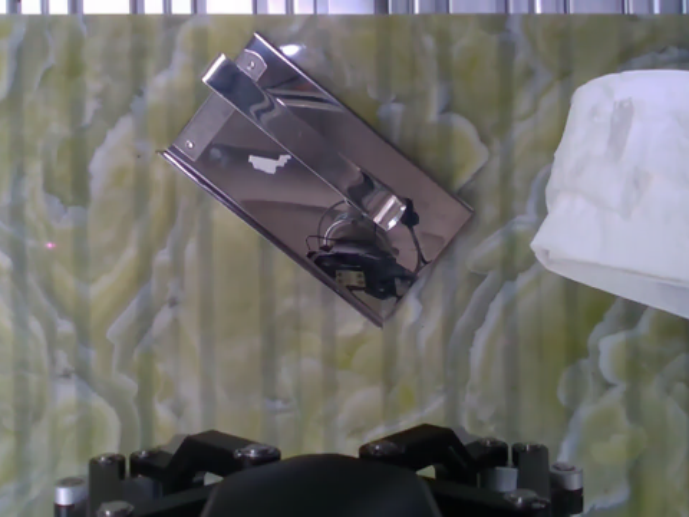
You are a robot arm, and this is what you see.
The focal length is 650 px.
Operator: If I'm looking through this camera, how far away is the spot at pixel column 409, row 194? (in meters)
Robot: 0.421 m
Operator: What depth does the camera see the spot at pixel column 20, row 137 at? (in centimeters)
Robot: 41.7 cm
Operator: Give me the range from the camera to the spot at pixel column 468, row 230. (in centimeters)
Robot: 42.9 cm
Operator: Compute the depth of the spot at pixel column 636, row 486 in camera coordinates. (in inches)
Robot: 17.1 in
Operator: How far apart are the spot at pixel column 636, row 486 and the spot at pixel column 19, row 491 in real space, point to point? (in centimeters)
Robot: 40.2 cm
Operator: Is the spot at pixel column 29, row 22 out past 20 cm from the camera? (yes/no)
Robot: yes
